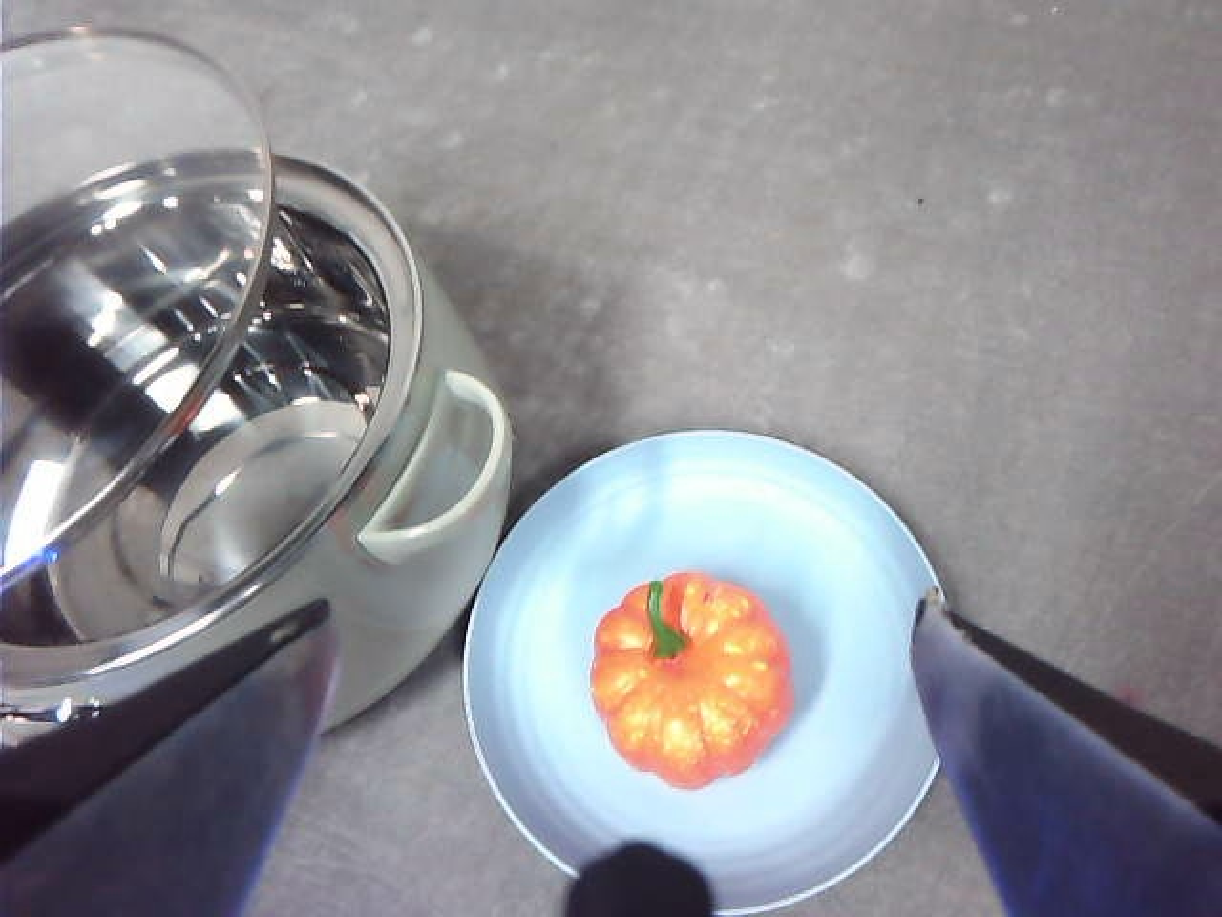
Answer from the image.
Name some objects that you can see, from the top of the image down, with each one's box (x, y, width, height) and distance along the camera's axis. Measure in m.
1. glass pot lid: [0, 29, 273, 554], 0.370 m
2. white metal pot: [0, 134, 512, 609], 0.426 m
3. light blue plate: [464, 432, 474, 481], 0.375 m
4. orange pumpkin: [590, 573, 202, 216], 0.313 m

